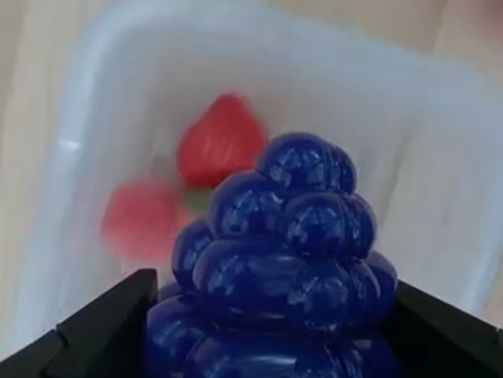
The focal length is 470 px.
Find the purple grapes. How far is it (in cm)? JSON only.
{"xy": [281, 310], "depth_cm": 7.6}
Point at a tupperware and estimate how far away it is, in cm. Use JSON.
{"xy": [452, 121], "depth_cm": 17.2}
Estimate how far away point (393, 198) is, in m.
0.177
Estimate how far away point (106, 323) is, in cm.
7.8
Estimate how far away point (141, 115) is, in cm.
16.6
